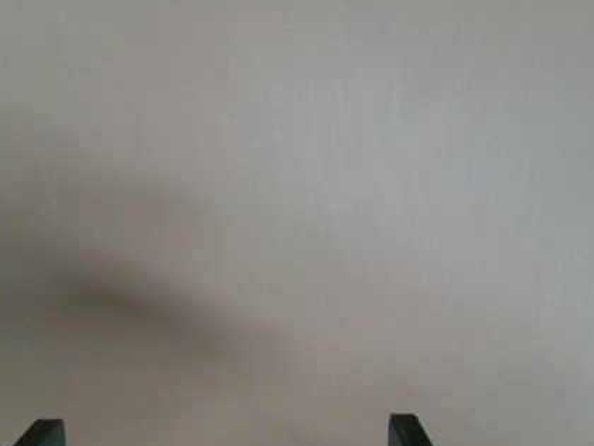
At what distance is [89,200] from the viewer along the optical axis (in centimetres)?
26.0

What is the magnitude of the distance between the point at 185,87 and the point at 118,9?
47 mm

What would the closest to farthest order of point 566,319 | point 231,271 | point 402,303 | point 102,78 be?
point 102,78, point 231,271, point 402,303, point 566,319

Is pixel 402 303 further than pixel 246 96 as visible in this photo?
Yes

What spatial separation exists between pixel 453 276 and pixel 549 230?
0.198 ft

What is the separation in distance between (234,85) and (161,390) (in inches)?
6.27

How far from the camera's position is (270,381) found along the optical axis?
11.48 inches

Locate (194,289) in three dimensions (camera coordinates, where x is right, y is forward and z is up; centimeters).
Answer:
(-5.2, 27.6, -3.4)

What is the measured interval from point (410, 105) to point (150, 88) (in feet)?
0.429

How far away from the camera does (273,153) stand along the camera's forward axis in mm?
274

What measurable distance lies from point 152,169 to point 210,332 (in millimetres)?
88

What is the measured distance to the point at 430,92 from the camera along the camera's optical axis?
0.934 feet

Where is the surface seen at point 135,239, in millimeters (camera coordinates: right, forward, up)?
(-80, 267, -8)

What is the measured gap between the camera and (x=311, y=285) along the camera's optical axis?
0.288m

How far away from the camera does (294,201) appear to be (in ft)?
0.918

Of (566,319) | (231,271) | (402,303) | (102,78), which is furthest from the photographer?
(566,319)

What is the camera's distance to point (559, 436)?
331 millimetres

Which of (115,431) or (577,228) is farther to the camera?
(577,228)

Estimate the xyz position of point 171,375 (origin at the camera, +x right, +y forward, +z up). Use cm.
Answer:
(-6.5, 28.1, -7.9)

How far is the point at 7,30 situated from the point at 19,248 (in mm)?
102

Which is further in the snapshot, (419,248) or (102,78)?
(419,248)

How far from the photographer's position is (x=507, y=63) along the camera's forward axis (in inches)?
11.43

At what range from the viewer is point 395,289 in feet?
0.976
